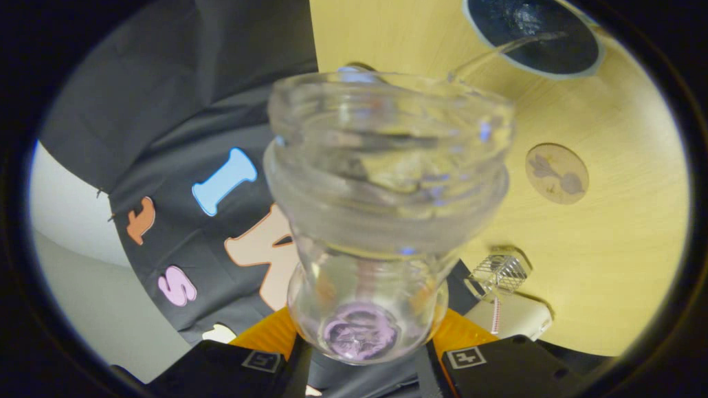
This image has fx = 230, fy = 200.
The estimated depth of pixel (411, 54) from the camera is 255 mm.
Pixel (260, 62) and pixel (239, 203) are 677 mm apart.
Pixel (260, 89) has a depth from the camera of 791 mm.
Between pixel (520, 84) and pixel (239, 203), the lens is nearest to pixel (520, 84).
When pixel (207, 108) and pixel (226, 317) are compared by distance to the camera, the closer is pixel (226, 317).
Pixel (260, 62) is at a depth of 712 mm.
